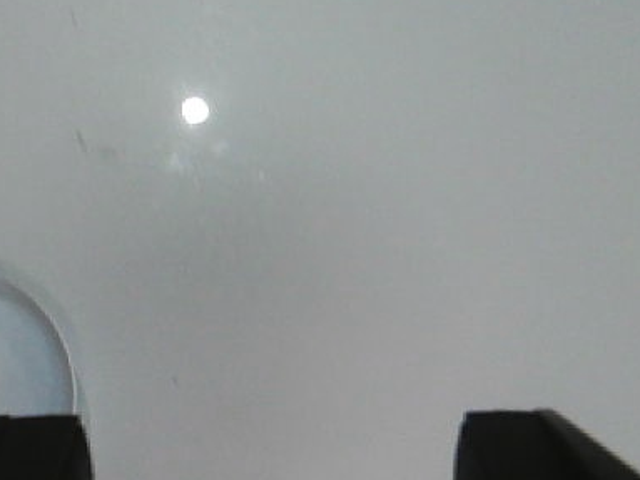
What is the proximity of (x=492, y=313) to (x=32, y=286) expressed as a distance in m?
0.27

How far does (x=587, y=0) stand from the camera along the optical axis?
566 mm

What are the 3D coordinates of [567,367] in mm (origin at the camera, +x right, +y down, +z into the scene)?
(140, 72, 482)

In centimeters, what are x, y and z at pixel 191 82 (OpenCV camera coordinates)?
(-8.4, -10.2, 53.1)

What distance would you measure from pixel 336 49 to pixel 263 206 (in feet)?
0.39

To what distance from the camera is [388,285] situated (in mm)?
493

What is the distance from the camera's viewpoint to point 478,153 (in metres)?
0.53

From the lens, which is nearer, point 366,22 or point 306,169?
point 306,169

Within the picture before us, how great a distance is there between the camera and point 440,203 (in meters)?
0.51

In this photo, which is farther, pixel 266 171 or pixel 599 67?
pixel 599 67

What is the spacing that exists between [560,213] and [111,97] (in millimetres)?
290

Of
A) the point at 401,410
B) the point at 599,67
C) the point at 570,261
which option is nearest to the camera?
the point at 401,410

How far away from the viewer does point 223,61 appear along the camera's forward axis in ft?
1.76

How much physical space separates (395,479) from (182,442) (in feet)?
0.39

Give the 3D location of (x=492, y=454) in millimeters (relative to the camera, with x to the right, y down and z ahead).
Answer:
(21, 27, 105)

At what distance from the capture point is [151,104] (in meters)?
0.52

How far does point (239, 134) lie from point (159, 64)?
0.07 metres

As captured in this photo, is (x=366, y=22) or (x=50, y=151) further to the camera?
(x=366, y=22)

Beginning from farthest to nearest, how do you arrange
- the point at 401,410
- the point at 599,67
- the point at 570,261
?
the point at 599,67 > the point at 570,261 > the point at 401,410

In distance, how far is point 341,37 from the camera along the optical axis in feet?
1.80

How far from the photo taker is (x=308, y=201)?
50.8 cm

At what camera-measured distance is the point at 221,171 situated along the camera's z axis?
0.51 metres

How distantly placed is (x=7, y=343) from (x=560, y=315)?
1.059 feet
